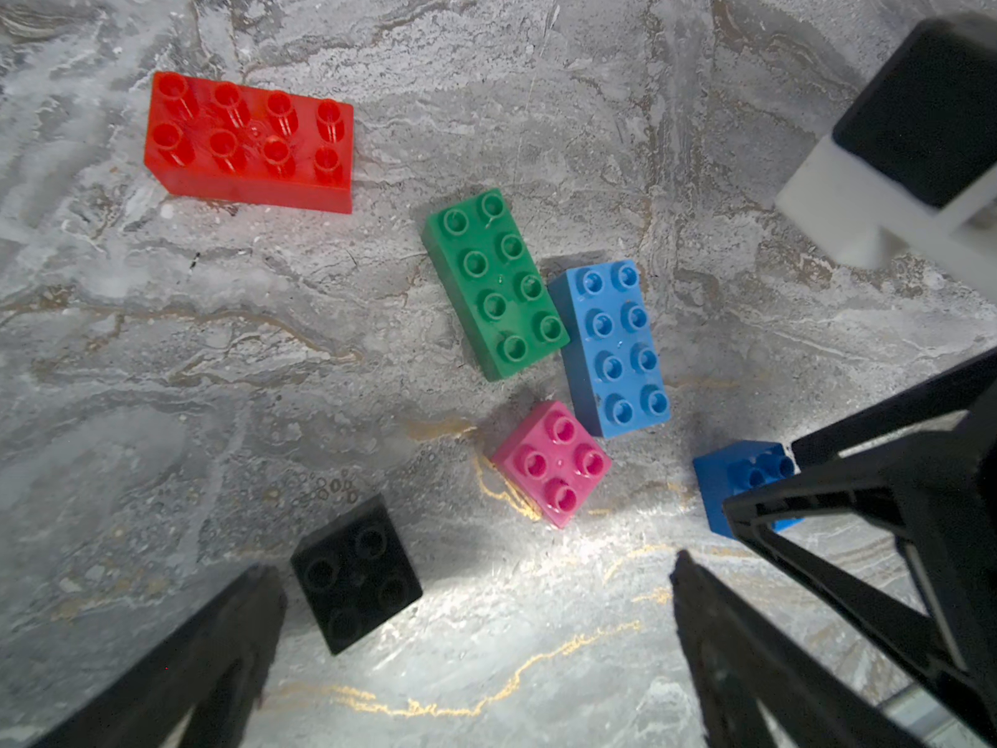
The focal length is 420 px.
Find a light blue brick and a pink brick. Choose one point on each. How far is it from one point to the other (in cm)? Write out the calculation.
Light blue brick: pixel (614, 346), depth ≈ 16.7 cm
Pink brick: pixel (553, 463), depth ≈ 15.3 cm
Difference across the image ≈ 4.8 cm
Depth difference = 16.7 − 15.3 = 1.4 cm
Total distance = √(difference across the image² + depth difference²) = √(4.8² + 1.4²) = 5.0 cm
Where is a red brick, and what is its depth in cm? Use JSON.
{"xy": [251, 142], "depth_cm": 14.4}
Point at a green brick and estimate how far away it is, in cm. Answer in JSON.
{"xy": [494, 285], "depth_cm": 15.7}
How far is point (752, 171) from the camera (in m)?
0.221
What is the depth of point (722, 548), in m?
0.187
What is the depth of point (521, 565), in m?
0.164
